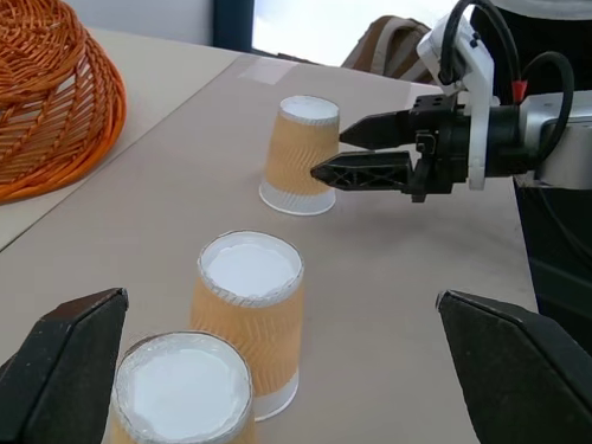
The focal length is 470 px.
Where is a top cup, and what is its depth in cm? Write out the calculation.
Location: (307, 126)
Endpoints: (295, 214), (303, 96)
Size in the image = √((303 − 295)² + (214 − 96)²) = 118 px
Real size ≈ 9.8 cm
Distance from the camera = focal length × real size / size in the image = 470 × 9.8 / 118 = 39.0 cm
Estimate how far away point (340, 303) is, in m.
0.32
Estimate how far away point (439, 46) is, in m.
0.29
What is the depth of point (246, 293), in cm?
21.1
